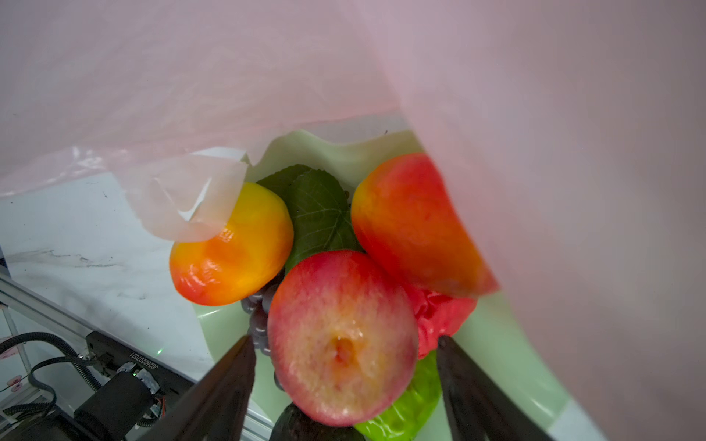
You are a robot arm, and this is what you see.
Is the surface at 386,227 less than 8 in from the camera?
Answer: yes
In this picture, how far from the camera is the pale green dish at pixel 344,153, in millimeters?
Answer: That's 115 mm.
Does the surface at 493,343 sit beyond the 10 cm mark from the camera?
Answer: yes
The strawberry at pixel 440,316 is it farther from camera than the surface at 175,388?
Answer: no
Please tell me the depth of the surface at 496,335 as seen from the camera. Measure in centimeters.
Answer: 14.3 cm from the camera.
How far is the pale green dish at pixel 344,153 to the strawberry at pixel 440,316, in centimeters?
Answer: About 8.9 cm, straight-line.
